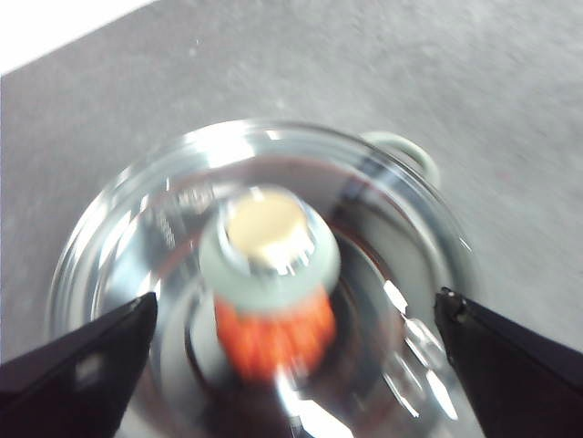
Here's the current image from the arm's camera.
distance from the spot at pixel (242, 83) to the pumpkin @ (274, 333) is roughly 364 mm
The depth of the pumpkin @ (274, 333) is 260 mm.
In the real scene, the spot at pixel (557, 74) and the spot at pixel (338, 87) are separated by 289 mm, point to point.
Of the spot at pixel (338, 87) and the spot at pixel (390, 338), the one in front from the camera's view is the spot at pixel (390, 338).
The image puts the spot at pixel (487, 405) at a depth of 106 mm.
